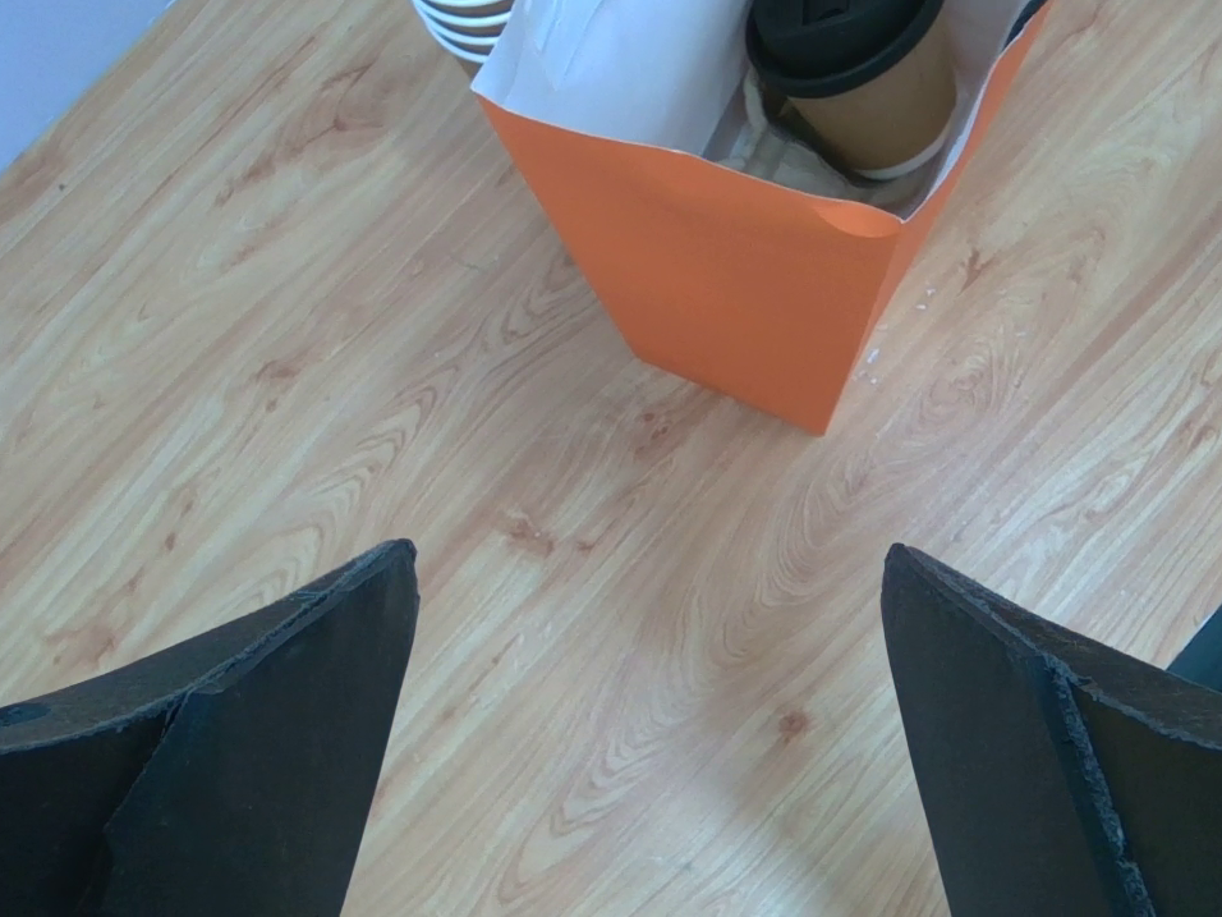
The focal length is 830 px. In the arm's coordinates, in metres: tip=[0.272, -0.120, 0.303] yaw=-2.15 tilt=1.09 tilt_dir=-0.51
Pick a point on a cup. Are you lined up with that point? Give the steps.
Cup: at (848, 51)
Spot straight below the gripper: (724, 616)
Error right in the picture ~ 0.059 m
Error up in the picture ~ 0.232 m
Picture right, in the arm's axes = (cos(yaw), sin(yaw)) = (cos(-2.15), sin(-2.15)) = (-0.547, -0.837)
Picture up, in the arm's axes = (-sin(yaw), cos(yaw)) = (0.837, -0.547)
Move = error right * picture right + error up * picture up = 0.059 * (-0.547, -0.837) + 0.232 * (0.837, -0.547) = (0.162, -0.176) m
Target = tip + move = (0.272, -0.120) + (0.162, -0.176) = (0.434, -0.296) m
Distance to move = sqrt(0.162**2 + (-0.176)**2) = 0.239 m
Lined up (within 0.02 m)? 0.239 >= 0.02, so no
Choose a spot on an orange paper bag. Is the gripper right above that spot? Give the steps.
Orange paper bag: at (745, 269)
Spot straight below the gripper: (724, 616)
Error right in the picture ~ 0.016 m
Error up in the picture ~ 0.106 m
Picture right, in the arm's axes = (cos(yaw), sin(yaw)) = (cos(-2.15), sin(-2.15)) = (-0.547, -0.837)
Picture up, in the arm's axes = (-sin(yaw), cos(yaw)) = (0.837, -0.547)
Move = error right * picture right + error up * picture up = 0.016 * (-0.547, -0.837) + 0.106 * (0.837, -0.547) = (0.080, -0.071) m
Target = tip + move = (0.272, -0.120) + (0.080, -0.071) = (0.352, -0.191) m
Distance to move = sqrt(0.080**2 + (-0.071)**2) = 0.107 m
Lined up (within 0.02 m)? 0.107 >= 0.02, so no
